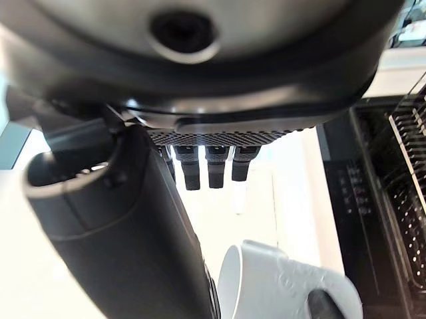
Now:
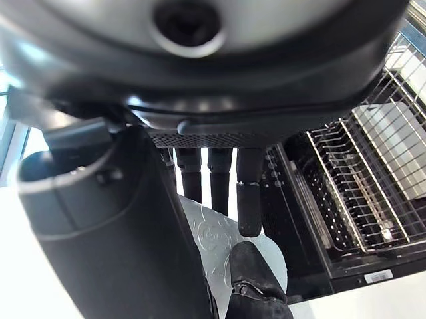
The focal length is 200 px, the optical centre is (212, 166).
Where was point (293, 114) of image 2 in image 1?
on the gripper
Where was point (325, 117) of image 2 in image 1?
on the gripper
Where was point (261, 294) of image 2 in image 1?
out of view
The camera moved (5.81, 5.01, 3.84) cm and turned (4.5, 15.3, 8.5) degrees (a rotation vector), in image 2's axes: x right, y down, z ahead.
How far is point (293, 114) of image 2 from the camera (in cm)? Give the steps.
Same point in image 1: it moves with the camera, so can't triangulate
Depth by eye ≈ 6.1 cm
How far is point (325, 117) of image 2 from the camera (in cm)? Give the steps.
Same point in image 1: it moves with the camera, so can't triangulate
Depth by eye ≈ 6.4 cm
